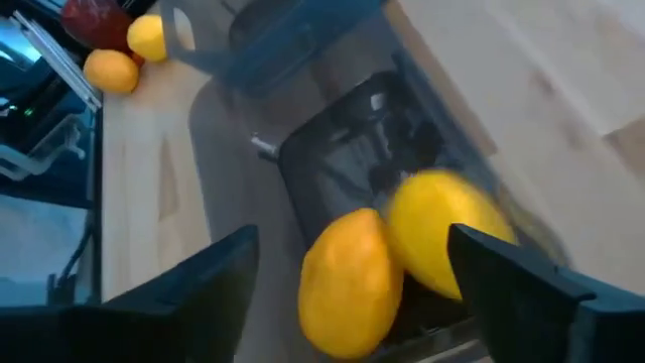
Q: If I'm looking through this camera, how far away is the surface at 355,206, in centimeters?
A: Estimated at 22.9 centimeters.
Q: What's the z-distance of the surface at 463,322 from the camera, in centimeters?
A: Estimated at 17.3 centimeters.
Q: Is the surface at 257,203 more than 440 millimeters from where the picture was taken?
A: No
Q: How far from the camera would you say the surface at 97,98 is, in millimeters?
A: It's about 479 millimeters away.
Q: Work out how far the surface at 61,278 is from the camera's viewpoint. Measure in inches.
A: I'd say 71.2 inches.
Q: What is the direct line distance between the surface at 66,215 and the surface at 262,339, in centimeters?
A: approx 228.6 centimeters
